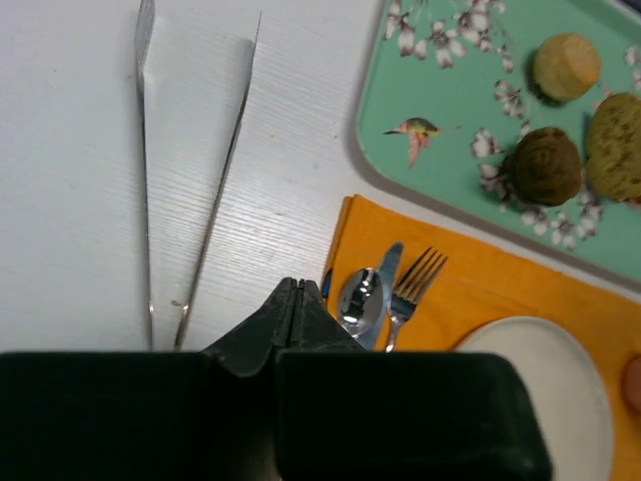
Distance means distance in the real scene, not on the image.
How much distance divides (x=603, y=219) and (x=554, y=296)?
0.395 feet

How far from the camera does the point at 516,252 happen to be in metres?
0.383

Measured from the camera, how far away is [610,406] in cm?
38.7

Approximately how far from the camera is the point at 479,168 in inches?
14.89

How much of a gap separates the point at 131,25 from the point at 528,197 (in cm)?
36.6

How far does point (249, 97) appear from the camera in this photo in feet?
1.036

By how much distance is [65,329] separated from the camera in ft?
0.839

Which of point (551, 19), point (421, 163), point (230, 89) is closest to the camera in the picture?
point (230, 89)

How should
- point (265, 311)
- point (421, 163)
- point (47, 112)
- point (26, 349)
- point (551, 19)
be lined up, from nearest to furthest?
point (265, 311), point (26, 349), point (47, 112), point (421, 163), point (551, 19)

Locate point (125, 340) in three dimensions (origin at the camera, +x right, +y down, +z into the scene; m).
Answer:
(-0.127, 0.065, 0.266)

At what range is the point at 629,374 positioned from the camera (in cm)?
39.7

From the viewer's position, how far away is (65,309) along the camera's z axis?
0.257m

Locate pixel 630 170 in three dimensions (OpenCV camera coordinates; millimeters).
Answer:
(324, -75, 397)

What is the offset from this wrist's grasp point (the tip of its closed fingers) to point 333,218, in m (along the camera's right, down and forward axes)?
(0.022, -0.038, 0.175)

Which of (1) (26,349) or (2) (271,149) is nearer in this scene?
(1) (26,349)

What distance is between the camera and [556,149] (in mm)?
334

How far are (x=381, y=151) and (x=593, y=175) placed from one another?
0.244m

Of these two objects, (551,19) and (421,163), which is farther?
(551,19)

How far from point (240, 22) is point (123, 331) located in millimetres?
258

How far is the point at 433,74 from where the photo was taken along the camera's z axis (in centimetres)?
37.5

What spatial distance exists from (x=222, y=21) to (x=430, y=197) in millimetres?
229

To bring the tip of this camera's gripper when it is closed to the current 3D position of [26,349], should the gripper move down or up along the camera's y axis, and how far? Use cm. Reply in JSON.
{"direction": "down", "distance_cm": 5.0}

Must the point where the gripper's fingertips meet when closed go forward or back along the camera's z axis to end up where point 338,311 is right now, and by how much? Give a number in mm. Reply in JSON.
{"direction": "forward", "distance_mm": 152}

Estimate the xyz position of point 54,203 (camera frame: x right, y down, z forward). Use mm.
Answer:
(-175, -27, 263)

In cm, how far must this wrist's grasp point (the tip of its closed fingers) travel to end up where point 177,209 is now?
17.2

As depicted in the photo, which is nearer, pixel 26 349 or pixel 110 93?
pixel 26 349

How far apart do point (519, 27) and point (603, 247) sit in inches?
9.99
